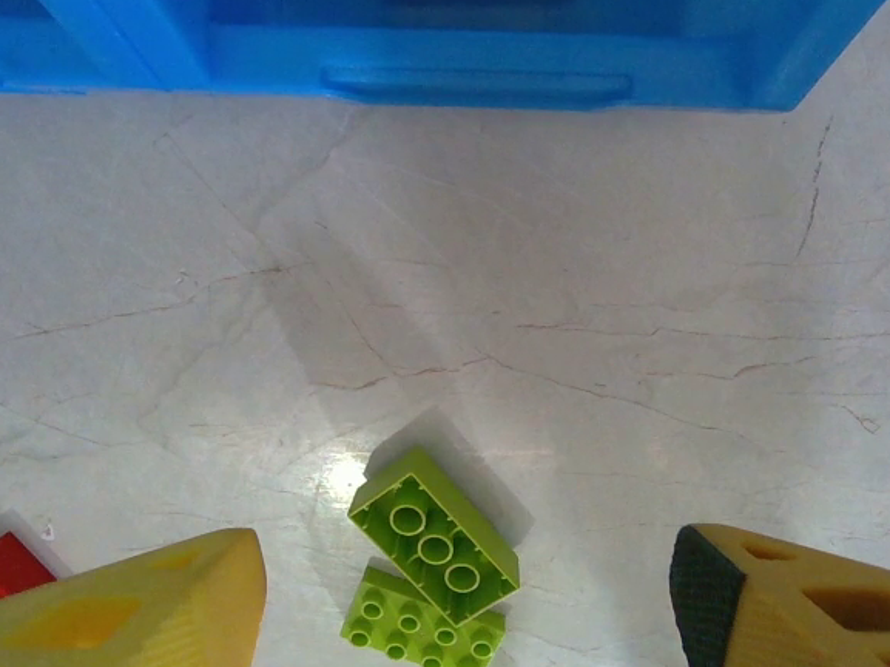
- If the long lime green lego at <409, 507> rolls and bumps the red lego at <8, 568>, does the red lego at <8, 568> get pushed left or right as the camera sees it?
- Left.
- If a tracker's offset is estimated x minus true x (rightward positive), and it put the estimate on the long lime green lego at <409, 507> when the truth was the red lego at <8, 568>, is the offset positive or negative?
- Positive.
